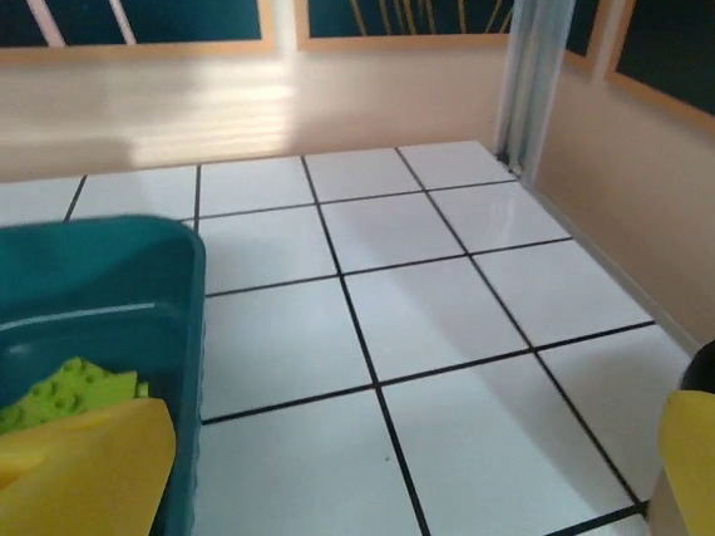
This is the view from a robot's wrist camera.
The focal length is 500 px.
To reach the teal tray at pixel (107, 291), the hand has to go left.
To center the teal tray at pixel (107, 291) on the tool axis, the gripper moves 7.1 in to the left and 3.5 in down.
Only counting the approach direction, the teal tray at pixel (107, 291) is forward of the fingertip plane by 7.3 in.
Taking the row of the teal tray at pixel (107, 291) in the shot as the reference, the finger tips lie below it.
